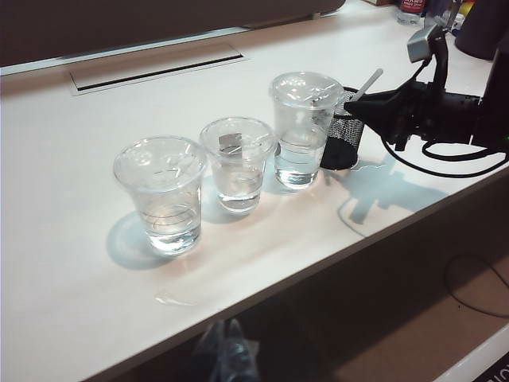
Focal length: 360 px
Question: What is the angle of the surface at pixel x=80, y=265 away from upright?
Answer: 90 degrees

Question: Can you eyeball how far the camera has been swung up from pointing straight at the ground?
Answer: 46 degrees

